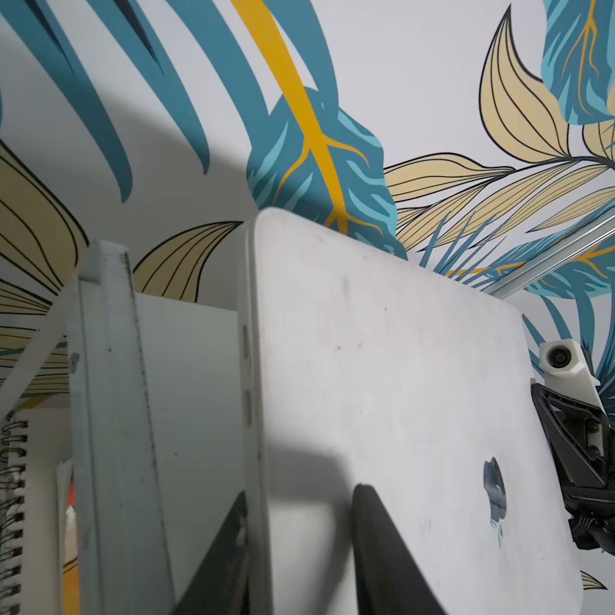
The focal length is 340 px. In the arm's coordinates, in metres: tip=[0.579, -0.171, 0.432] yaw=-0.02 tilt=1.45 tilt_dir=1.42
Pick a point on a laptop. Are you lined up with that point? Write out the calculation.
Laptop: pixel (385, 362)
Spot straight below the gripper: (304, 500)
Offset right in the picture ≈ 0.018 m
Offset up in the picture ≈ 0.045 m
Picture right, in the arm's axes = (cos(yaw), sin(yaw)) = (cos(-0.02), sin(-0.02)) = (1.000, -0.020)
Picture up, in the arm's axes = (-sin(yaw), cos(yaw)) = (0.020, 1.000)
Move = offset right × picture right + offset up × picture up = 0.018 × (1.000, -0.020) + 0.045 × (0.020, 1.000) = (0.019, 0.045) m
Goal = tip + move = (0.579, -0.171) + (0.019, 0.045) = (0.598, -0.126) m
Distance to move = √(0.019² + 0.045²) = 0.049 m
Lined up (within 0.02 m)? 0.049 ≥ 0.02, so no
